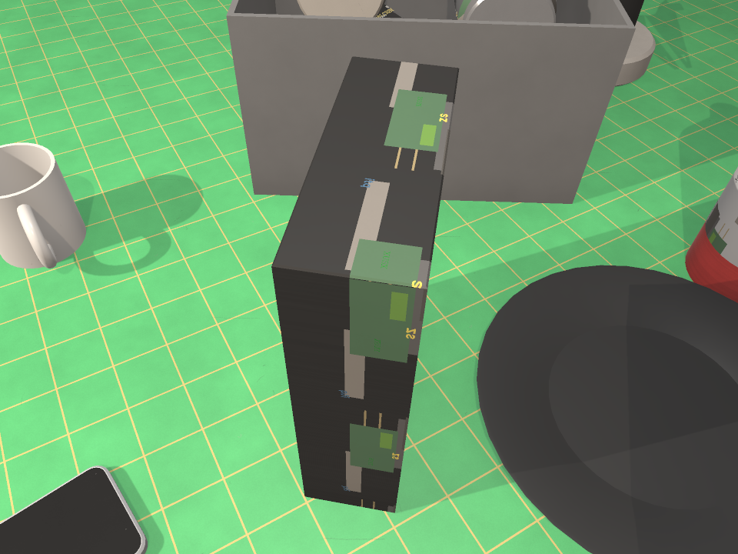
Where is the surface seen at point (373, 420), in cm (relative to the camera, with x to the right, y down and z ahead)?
(0.2, 6.9, 29.0)

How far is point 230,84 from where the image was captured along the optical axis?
0.695 metres

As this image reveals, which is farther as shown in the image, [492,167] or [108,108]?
[108,108]

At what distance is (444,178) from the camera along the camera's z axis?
0.549 meters

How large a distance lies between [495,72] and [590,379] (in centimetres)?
24.4

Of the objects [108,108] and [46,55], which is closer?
[108,108]

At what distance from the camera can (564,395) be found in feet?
1.398

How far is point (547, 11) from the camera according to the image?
493 mm

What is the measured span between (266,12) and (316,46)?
0.155 meters

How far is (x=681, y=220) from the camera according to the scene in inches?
21.93

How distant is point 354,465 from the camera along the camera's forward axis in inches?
13.02

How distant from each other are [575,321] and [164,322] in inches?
12.48

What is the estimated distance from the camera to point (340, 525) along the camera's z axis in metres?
0.367

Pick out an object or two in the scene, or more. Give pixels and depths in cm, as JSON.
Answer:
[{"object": "box", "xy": [363, 276], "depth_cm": 21.6}]

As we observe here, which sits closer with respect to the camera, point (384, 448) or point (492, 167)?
point (384, 448)

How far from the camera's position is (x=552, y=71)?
0.468m

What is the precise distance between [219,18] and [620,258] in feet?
1.963

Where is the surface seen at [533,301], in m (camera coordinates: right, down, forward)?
(0.128, 0.019, 0.470)
